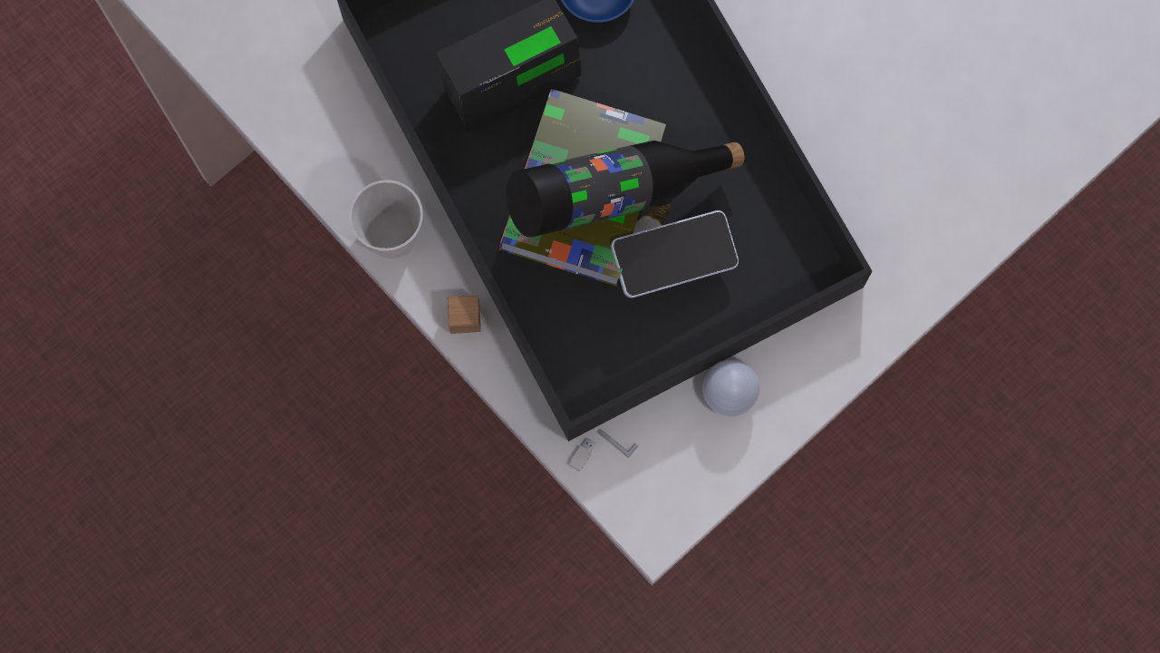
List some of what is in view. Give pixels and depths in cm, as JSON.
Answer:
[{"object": "cube", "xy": [464, 314], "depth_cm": 229.5}, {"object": "hex key", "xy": [617, 444], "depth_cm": 229.0}]

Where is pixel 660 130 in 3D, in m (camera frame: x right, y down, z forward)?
(0.096, -0.235, 2.333)

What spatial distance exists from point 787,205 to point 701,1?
0.270 meters

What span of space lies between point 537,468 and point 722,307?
0.952 m

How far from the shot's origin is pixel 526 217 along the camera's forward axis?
7.147ft

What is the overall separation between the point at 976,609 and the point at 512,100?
4.280ft

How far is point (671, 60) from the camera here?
2.406m

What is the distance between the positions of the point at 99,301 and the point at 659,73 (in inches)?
50.93

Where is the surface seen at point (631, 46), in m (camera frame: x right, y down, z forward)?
(0.063, -0.345, 2.410)

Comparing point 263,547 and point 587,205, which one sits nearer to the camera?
point 587,205

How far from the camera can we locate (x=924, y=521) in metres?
3.196

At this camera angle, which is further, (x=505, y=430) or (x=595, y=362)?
(x=505, y=430)

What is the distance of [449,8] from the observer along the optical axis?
2.422m

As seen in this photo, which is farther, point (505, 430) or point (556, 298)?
point (505, 430)

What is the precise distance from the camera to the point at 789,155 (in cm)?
233.6

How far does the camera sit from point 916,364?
3258 millimetres

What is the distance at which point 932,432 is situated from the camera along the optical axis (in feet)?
10.600

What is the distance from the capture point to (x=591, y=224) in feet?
7.476
